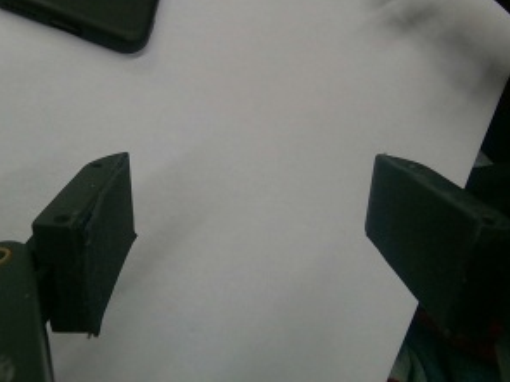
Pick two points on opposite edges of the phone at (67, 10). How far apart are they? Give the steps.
True size ≈ 7.2 cm
Edges: (6, 10), (156, 10)
Apparent size = 156 − 6 = 150 px
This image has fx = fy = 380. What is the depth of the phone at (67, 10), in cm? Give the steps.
Depth = focal length × true size / apparent size = 380 × 7.2 / 150 = 18.2 cm
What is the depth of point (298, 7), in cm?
27.7
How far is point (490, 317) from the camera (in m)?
0.074
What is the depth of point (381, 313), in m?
0.178
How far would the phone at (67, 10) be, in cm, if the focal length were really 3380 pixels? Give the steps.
Depth = focal length × true size / apparent size = 3380 × 7.2 / 150 = 162.2 cm
